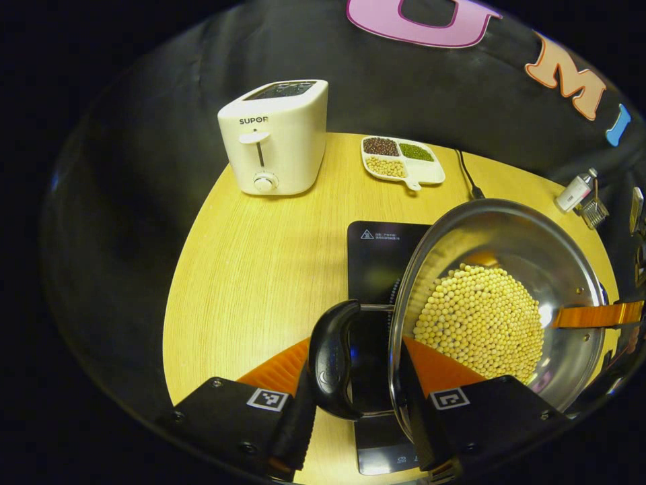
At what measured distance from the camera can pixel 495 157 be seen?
15.62 inches

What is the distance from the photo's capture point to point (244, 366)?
0.605 ft

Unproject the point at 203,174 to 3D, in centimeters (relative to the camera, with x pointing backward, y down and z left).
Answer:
(-45.6, -18.9, 30.7)

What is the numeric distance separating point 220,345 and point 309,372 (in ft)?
0.543

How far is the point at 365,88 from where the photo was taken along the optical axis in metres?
0.324

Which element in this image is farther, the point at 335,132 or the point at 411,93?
the point at 335,132

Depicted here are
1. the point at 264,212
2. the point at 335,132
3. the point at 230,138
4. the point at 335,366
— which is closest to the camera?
the point at 335,366

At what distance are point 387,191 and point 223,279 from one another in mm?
280

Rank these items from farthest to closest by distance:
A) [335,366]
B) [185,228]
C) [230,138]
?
[185,228]
[230,138]
[335,366]

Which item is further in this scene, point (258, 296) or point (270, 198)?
point (270, 198)

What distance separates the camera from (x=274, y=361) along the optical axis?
0.323 ft

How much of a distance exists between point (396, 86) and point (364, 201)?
29.7cm

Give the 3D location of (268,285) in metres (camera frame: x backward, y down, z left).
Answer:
(-0.238, 0.055, 0.063)

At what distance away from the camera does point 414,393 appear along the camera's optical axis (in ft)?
0.203

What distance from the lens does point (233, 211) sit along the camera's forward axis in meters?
0.295

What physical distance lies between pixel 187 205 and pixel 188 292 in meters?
0.355

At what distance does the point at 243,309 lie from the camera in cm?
22.1

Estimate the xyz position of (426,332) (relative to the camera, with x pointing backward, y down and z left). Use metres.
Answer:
(-0.147, 0.084, -0.082)

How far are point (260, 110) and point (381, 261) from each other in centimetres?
22.2

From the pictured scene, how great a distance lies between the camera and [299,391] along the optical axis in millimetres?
73

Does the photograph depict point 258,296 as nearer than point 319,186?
Yes

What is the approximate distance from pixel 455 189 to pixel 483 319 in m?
0.293

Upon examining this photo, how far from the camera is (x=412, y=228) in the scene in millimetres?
221
